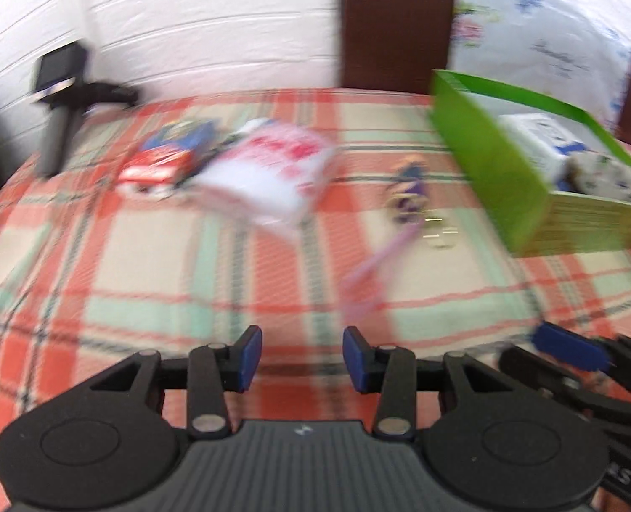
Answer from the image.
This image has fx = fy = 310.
The point at <427, 210> has a depth from the camera of 225 millimetres.
The distance of the point at <258, 83> from the point at <275, 72> is about 30 millimetres.
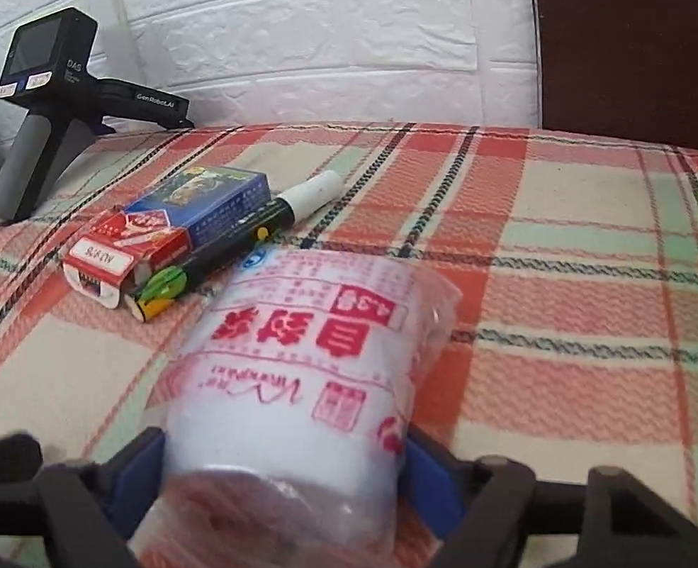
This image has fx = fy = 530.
The point at <280, 535> has a depth from the camera of 102 millimetres.
The distance of the point at <474, 154> from the point at <48, 49> is about 325 millimetres.
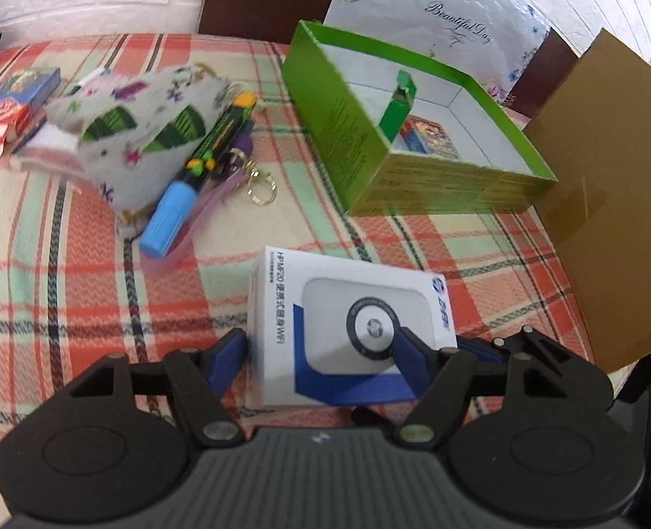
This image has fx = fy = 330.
The point at <339, 390> has a depth from the camera of 137 millimetres.
The distance of the point at <202, 399> from the point at <510, 271> is about 300 millimetres.
